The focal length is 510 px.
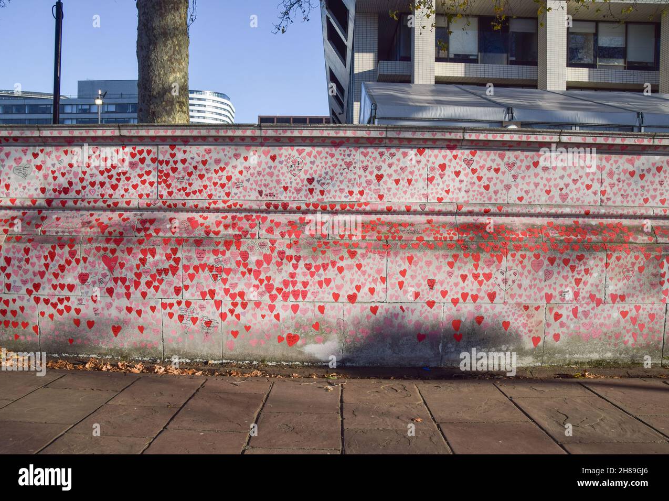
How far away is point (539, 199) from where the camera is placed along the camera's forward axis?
5693 millimetres

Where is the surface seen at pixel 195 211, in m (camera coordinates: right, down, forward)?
(-1.55, -0.44, 5.65)

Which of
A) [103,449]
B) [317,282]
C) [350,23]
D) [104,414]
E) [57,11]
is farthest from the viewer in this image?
[350,23]

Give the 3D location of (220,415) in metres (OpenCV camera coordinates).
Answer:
(-0.91, 1.31, 4.02)

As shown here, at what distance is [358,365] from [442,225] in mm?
1768

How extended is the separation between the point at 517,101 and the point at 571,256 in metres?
9.22

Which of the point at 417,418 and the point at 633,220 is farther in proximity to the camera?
the point at 633,220

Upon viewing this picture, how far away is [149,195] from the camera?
5682mm

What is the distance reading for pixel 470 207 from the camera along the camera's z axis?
565 centimetres

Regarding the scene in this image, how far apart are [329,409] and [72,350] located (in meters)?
3.15

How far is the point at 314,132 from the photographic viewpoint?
5.54 meters

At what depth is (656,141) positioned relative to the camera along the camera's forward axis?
5.65 meters

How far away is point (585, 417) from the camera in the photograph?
4048 mm

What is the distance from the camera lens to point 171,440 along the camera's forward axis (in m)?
3.51

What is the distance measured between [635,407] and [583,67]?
21.3 metres

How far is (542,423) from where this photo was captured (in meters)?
3.93

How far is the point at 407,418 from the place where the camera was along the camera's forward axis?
13.2ft

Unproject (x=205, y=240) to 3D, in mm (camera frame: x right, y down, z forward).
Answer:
(-1389, -110, 5442)

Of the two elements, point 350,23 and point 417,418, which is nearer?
point 417,418

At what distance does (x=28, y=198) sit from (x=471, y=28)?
66.9 feet

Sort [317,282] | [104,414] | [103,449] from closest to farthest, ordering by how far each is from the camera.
[103,449] → [104,414] → [317,282]

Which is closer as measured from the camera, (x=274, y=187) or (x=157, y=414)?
(x=157, y=414)

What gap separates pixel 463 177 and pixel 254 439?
3600 mm
